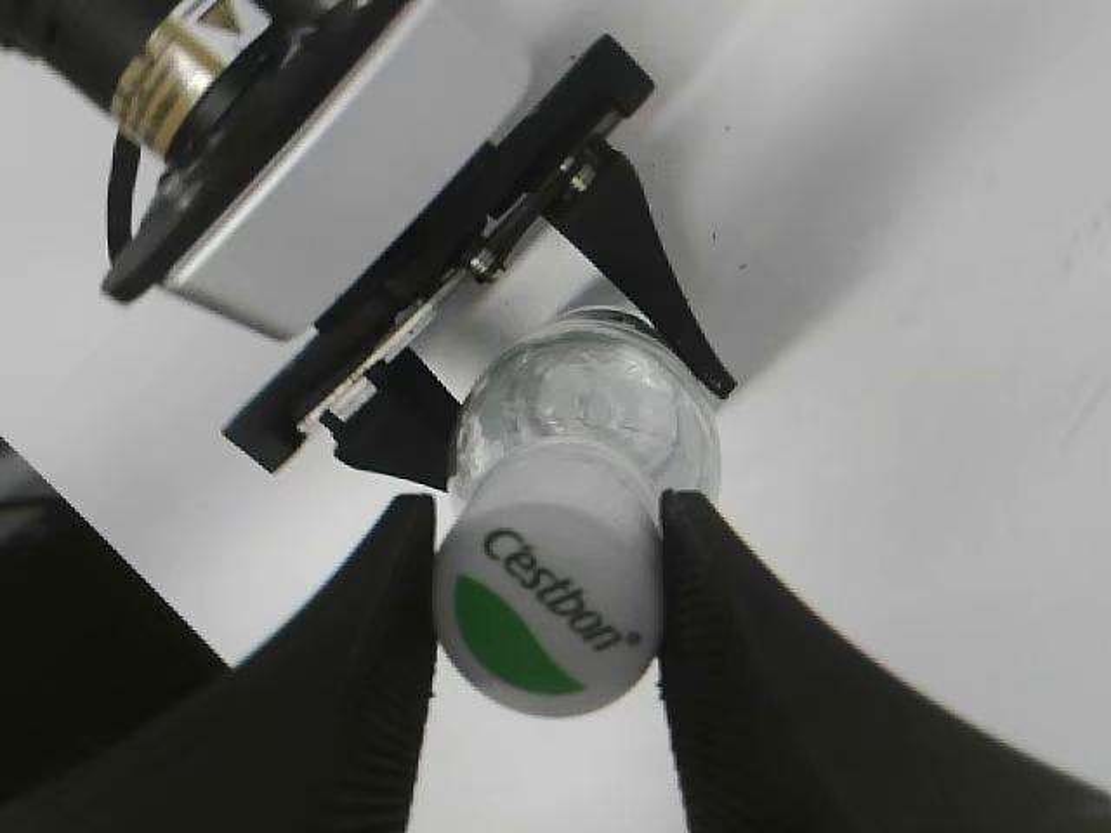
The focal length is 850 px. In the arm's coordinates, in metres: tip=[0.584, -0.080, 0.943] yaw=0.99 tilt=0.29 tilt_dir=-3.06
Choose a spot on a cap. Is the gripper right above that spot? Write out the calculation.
Cap: pixel (547, 608)
Spot straight below the gripper: (551, 563)
Gap right in the picture ≈ 0.002 m
Gap up in the picture ≈ 0.001 m
Picture right, in the arm's axes = (cos(yaw), sin(yaw)) = (cos(0.99), sin(0.99)) = (0.549, 0.836)
Picture up, in the arm's axes = (-sin(yaw), cos(yaw)) = (-0.836, 0.549)
Move = gap right × picture right + gap up × picture up = 0.002 × (0.549, 0.836) + 0.001 × (-0.836, 0.549) = (0.000, 0.002) m
New position = tip + move = (0.584, -0.080) + (0.000, 0.002) = (0.584, -0.078) m
Length of the move = √(0.000² + 0.002²) = 0.002 m
Lined up (within 0.02 m)? 0.002 < 0.02, so yes
